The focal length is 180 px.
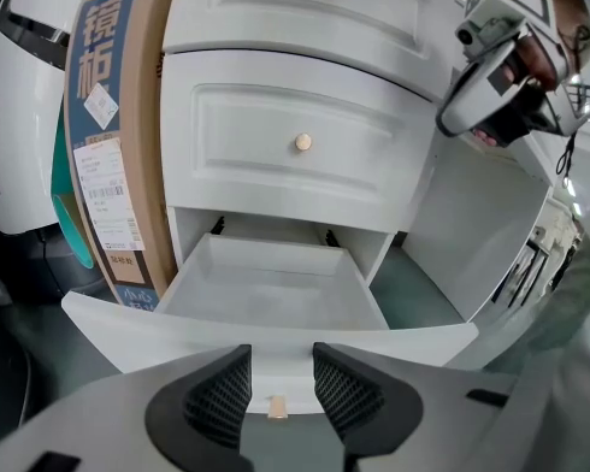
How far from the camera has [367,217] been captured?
0.959 ft

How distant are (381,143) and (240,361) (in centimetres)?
29.8

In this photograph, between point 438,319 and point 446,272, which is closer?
point 438,319

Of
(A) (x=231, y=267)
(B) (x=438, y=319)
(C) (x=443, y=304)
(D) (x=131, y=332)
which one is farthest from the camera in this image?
(C) (x=443, y=304)

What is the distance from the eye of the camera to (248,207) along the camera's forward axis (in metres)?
0.268

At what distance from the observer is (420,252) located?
94.6 cm

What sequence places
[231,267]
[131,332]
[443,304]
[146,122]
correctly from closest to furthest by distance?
[131,332]
[146,122]
[231,267]
[443,304]

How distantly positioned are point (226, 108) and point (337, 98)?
0.458 feet

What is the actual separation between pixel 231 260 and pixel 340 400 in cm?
35.9

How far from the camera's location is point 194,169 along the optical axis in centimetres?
23.3

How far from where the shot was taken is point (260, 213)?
27.4 centimetres

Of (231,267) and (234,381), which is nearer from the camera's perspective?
(234,381)

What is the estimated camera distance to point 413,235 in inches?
40.46

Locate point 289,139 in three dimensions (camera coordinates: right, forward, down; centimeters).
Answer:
(-0.6, 23.0, -12.8)

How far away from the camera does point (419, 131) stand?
230mm

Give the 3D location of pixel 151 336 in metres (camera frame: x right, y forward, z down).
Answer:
(-0.108, 0.100, 0.073)

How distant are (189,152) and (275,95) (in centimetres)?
13.4

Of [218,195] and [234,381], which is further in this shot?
[218,195]

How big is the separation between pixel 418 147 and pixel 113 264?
1.875 feet

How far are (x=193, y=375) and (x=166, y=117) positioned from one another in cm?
29.0

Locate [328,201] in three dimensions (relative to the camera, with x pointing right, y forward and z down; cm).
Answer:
(5.0, 27.5, -5.2)

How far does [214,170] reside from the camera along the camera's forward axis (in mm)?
238

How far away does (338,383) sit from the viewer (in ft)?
0.250
